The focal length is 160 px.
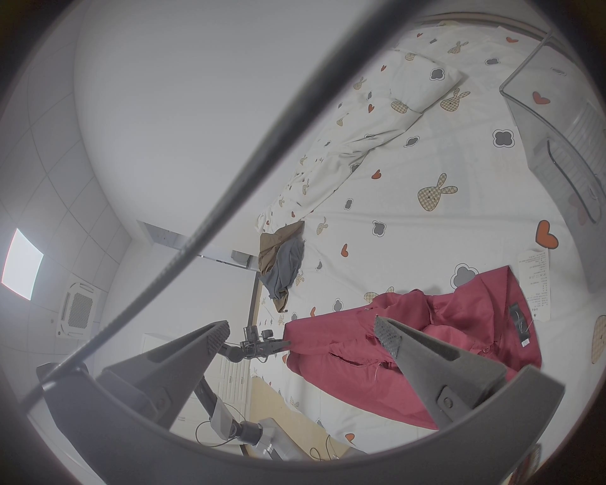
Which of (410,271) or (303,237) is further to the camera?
(303,237)

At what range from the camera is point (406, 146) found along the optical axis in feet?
1.157

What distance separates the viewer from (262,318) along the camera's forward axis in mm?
1108

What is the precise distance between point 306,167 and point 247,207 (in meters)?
0.855

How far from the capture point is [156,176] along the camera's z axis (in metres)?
1.249

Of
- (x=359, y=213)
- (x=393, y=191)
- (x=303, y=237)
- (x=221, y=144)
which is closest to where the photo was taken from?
(x=393, y=191)

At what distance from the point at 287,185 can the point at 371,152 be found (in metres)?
0.771

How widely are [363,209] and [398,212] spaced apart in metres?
0.132

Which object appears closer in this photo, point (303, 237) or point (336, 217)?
point (336, 217)

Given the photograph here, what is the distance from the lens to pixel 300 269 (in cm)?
77.0

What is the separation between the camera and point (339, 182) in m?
0.641

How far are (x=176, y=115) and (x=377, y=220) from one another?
141.9 centimetres

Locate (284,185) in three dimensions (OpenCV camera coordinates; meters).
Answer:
(-0.149, -0.482, 1.333)

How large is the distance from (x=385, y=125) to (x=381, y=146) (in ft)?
0.257

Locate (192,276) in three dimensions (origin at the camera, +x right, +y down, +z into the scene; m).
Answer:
(-2.204, 0.684, 2.894)

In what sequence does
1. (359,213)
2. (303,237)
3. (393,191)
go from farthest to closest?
1. (303,237)
2. (359,213)
3. (393,191)

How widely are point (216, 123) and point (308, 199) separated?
0.844 m

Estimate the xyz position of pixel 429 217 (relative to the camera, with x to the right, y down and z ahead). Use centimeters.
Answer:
(25.1, -5.0, 27.1)

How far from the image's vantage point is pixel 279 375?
62.3 cm

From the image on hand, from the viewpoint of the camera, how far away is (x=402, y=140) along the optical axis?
0.372m

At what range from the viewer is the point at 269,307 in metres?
1.029

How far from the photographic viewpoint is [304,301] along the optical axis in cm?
64.2

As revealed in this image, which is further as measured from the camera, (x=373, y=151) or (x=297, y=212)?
(x=297, y=212)
